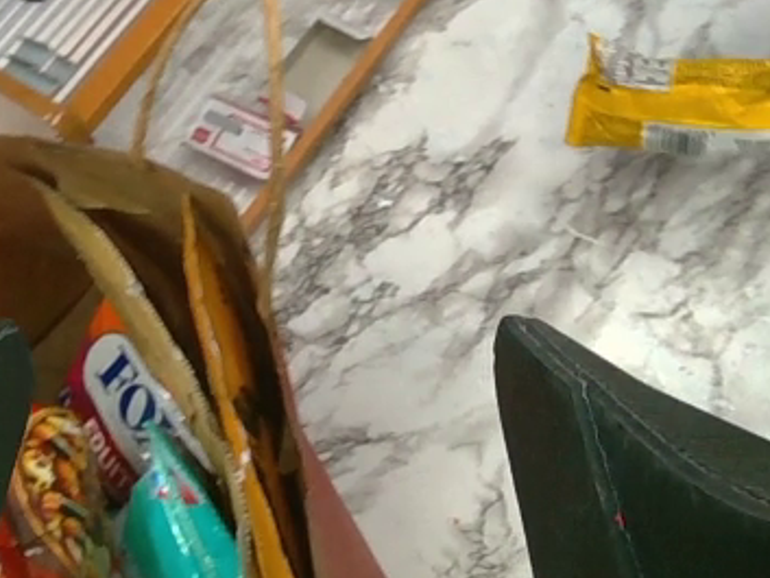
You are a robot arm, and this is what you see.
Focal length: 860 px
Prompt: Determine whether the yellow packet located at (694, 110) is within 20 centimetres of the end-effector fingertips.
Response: No.

